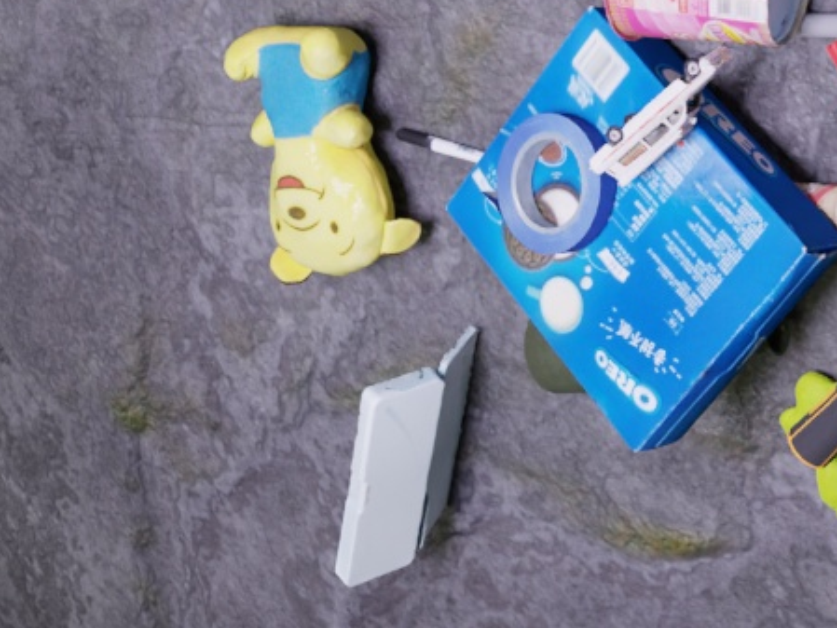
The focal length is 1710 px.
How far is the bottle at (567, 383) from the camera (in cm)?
122.5
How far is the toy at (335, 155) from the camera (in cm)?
135.0
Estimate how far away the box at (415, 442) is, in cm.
136.3
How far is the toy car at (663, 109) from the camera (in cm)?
108.9
